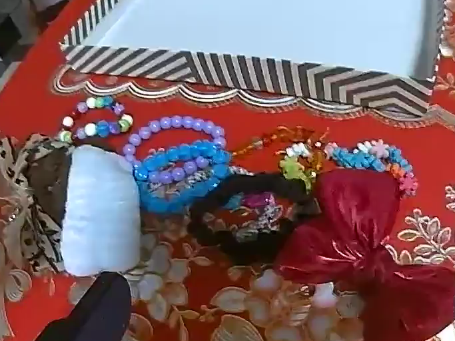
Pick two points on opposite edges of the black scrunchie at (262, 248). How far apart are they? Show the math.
Real span ~ 5.5 cm
Opposite edges: (219, 248), (279, 174)
Span in pixels = sqrt((279 - 219)**2 + (248 - 174)**2) = 95 px
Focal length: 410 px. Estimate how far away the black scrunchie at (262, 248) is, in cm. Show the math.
Depth = focal length * real span / span in pixels = 410 * 5.5 / 95 = 23.7 cm
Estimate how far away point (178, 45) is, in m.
0.355
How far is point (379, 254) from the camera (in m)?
0.207
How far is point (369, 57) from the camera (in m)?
0.317
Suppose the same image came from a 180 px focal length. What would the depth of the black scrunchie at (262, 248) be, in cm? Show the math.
Depth = focal length * real span / span in pixels = 180 * 5.5 / 95 = 10.4 cm
